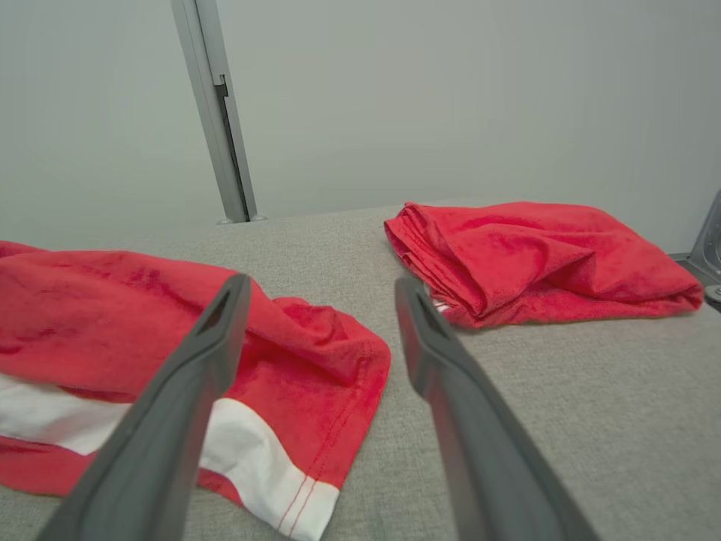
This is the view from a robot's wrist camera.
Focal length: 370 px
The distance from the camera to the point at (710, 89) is 71 centimetres.
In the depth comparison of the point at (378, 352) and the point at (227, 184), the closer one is the point at (378, 352).
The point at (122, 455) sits 6 centimetres from the camera.
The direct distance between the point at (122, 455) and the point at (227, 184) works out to 71 centimetres.
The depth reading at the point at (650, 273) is 28 centimetres.
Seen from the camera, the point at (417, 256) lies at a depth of 30 centimetres.
